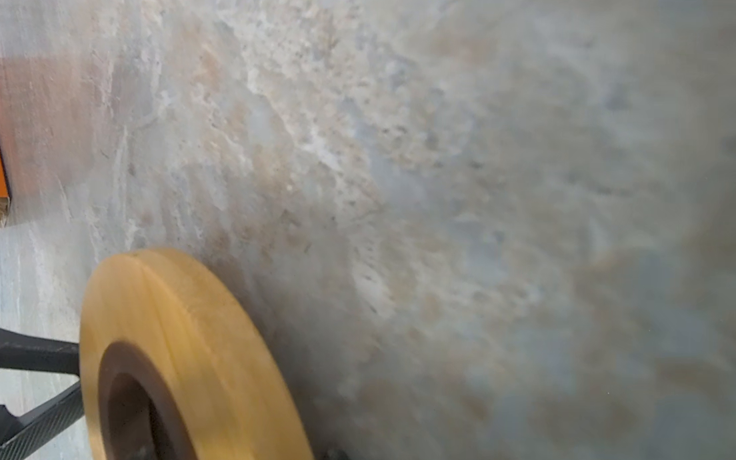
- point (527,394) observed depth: 7cm
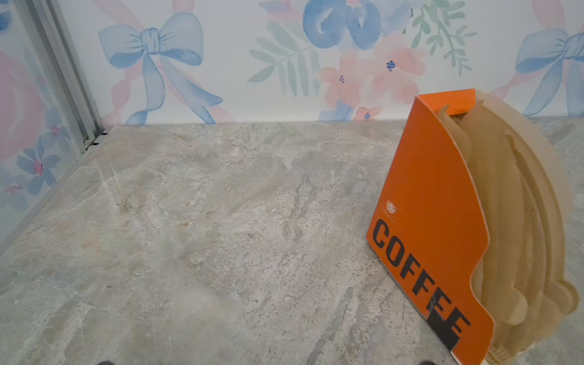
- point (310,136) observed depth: 42cm
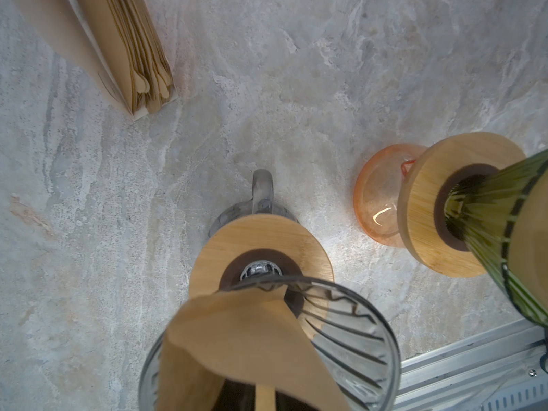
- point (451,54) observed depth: 26cm
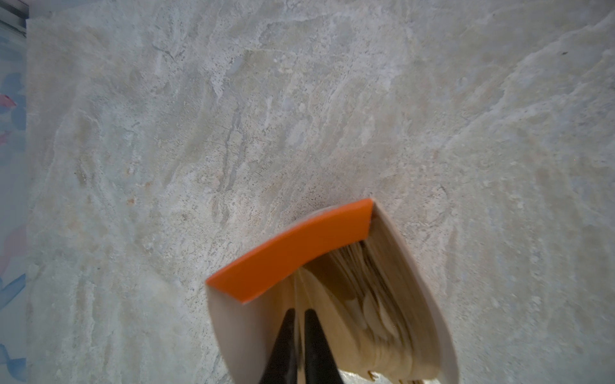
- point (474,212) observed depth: 15cm
